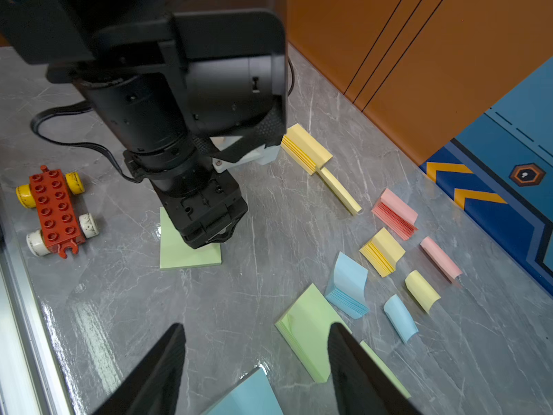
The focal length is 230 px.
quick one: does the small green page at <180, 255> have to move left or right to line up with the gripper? Right.
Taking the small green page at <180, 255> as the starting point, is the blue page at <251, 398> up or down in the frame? Down.
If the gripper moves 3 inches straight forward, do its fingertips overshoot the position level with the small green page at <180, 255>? No.
